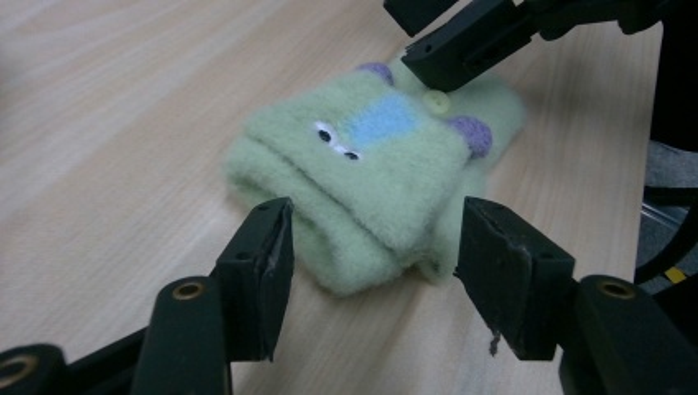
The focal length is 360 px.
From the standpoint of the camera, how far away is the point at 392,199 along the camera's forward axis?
10.9cm

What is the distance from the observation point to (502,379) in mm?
111

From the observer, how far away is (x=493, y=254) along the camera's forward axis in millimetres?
78

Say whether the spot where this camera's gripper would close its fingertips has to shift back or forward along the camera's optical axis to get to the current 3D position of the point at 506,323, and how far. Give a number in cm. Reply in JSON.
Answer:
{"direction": "back", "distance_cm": 4.0}

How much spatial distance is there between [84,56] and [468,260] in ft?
0.530

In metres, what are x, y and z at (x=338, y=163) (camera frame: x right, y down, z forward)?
(-0.003, -0.011, 0.113)

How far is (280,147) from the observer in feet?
0.369

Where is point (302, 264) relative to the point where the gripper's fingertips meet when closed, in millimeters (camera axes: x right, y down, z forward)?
(-25, 14, 1)

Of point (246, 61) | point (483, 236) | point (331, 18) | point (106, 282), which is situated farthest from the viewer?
point (331, 18)

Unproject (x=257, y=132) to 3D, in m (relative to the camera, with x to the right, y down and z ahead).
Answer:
(-0.030, -0.021, 0.115)

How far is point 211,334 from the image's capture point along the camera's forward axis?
5.5 centimetres

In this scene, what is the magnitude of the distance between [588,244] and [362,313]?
0.320 feet

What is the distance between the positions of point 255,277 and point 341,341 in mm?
52

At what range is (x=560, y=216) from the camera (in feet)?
0.480

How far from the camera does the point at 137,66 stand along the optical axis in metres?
0.144

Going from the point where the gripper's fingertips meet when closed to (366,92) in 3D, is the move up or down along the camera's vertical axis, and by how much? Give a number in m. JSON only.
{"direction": "up", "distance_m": 0.046}

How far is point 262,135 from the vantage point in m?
0.115

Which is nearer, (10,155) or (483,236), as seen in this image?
(483,236)

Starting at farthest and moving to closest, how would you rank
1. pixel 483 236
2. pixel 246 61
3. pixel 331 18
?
pixel 331 18 → pixel 246 61 → pixel 483 236

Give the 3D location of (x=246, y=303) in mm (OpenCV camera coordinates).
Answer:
(-19, 20, 67)

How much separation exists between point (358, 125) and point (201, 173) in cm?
5.8

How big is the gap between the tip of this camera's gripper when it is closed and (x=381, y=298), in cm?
2.5

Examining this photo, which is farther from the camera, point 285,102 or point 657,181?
point 657,181

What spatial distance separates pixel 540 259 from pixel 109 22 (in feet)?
0.607

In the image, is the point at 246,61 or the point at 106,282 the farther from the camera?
the point at 246,61

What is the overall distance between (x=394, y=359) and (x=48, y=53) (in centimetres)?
17.1

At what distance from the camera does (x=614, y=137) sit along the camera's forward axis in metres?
0.176
